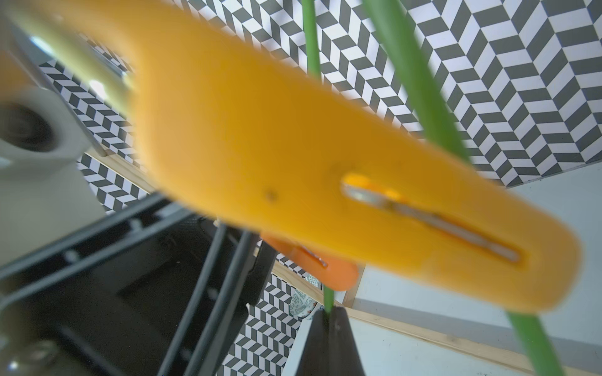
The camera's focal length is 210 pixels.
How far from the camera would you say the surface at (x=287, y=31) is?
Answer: 34.0 cm
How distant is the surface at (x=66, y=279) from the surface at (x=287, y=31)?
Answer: 39.0 cm
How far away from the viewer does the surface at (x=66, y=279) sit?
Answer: 6.1 cm
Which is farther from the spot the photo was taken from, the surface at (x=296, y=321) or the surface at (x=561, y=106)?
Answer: The surface at (x=296, y=321)
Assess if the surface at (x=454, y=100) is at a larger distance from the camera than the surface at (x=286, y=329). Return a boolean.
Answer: False
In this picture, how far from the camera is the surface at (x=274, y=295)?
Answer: 68.0 cm
